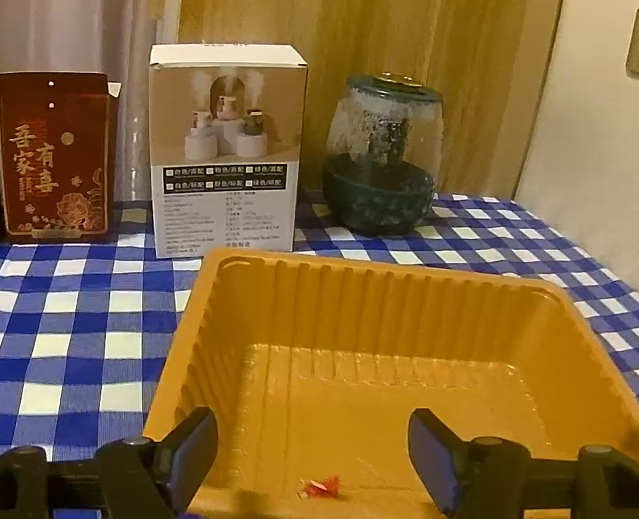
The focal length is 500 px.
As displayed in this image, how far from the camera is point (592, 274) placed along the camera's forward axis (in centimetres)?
55.6

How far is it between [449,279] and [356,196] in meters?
0.193

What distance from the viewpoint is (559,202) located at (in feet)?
2.181

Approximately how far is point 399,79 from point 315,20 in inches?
4.73

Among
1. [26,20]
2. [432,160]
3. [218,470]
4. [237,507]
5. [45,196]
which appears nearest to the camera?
[237,507]

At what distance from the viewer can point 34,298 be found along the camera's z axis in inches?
14.53

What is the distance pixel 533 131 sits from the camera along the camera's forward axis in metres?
0.699

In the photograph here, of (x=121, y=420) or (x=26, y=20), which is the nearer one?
(x=121, y=420)

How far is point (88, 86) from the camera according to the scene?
1.268ft

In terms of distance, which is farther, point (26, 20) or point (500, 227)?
point (26, 20)

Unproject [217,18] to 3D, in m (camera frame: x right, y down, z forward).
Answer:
(-0.108, -0.261, 0.492)

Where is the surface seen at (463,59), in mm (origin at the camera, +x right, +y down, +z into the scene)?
(188, -265, 608)

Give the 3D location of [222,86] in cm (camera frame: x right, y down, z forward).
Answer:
(-8.0, -14.4, 39.7)

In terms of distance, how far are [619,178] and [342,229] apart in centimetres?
36.5

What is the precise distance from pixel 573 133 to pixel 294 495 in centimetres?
60.5

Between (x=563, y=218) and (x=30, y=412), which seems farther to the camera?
(x=563, y=218)

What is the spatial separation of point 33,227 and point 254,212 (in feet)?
0.718

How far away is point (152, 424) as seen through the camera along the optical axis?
0.673 ft

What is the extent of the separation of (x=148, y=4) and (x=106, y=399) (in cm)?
117.2

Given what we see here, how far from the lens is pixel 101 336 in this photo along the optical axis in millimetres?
345

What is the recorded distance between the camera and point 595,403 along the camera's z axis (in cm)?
28.0

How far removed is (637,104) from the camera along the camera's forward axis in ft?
1.692

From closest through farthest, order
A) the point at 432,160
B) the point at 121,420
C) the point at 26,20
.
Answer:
the point at 121,420
the point at 432,160
the point at 26,20
